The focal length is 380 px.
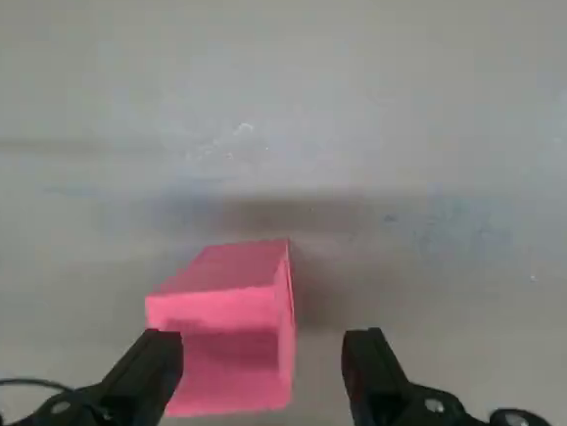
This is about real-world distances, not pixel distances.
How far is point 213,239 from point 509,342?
25.7 centimetres

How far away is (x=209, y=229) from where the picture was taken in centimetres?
28.9

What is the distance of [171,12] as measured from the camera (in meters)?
0.27

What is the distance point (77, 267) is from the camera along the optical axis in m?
0.29

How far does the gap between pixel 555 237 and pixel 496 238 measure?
0.164 feet

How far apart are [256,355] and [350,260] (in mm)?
145

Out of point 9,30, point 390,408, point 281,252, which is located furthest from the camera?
point 9,30

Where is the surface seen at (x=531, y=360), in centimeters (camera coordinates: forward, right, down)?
(31.1, 20.8, 12.4)

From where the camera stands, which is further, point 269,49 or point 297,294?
point 297,294

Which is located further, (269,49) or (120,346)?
(120,346)

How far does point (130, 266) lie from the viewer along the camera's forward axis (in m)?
0.29

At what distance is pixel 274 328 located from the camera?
0.552ft

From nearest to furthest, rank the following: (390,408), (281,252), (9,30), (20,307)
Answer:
(390,408) → (281,252) → (9,30) → (20,307)

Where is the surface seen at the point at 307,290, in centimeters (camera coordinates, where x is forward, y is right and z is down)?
(29.7, 1.9, 6.1)

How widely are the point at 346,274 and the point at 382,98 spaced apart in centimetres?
13.7

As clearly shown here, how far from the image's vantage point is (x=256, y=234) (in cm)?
29.1

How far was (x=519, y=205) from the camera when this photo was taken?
0.30 m

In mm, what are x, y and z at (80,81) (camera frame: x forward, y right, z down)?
(275, -146, -95)

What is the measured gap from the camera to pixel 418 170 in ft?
0.95

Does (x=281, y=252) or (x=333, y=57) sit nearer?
(x=281, y=252)

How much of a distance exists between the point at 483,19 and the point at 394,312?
234 millimetres

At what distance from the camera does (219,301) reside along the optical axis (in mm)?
165

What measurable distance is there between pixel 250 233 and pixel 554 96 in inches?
10.12
